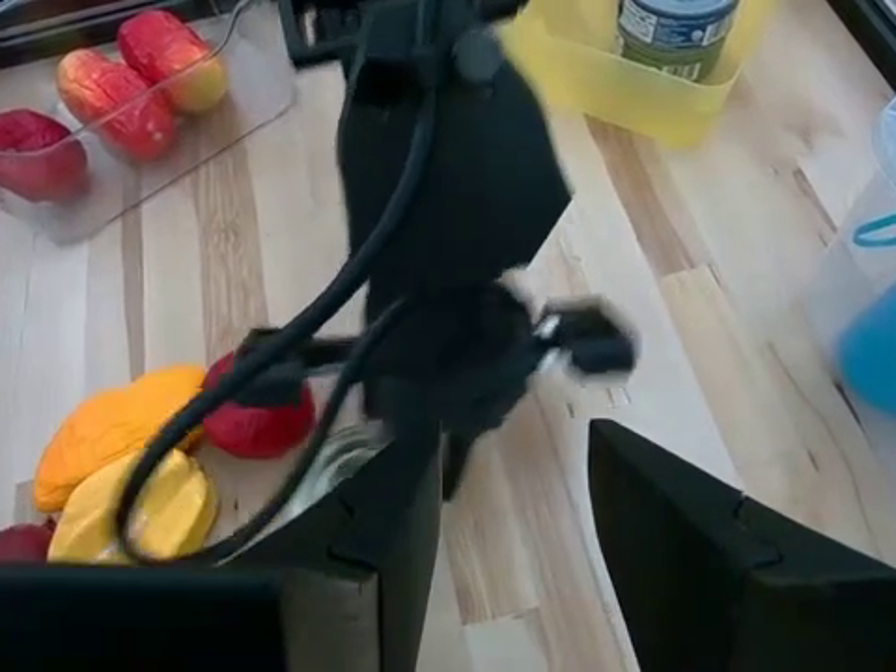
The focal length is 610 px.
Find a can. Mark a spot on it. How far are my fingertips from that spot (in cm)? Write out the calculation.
Where the fingertips would meet: at (518, 443), depth ≈ 10.9 cm
Can: at (674, 30), depth ≈ 42.7 cm
Ahead = object depth − fingertip depth = 42.7 − 10.9 = 31.8 cm
Right of the fingertips ≈ 14.1 cm
Down from the fingertips ≈ -23.7 cm
Distance = √(ahead² + right² + down²) = √(31.8² + 14.1² + (-23.7)²) = 42.1 cm
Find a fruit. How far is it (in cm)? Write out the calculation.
Pixel: (107, 94)
Opposite edges: (62, 61), (170, 144)
Size in pixels = √((170 − 62)² + (144 − 61)²) = 136 px
Real size ≈ 10.7 cm
Distance from the camera = focal length × real size / size in pixels = 610 × 10.7 / 136 = 48.0 cm
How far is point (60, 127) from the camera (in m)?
0.442
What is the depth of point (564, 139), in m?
0.464
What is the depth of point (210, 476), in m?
0.378
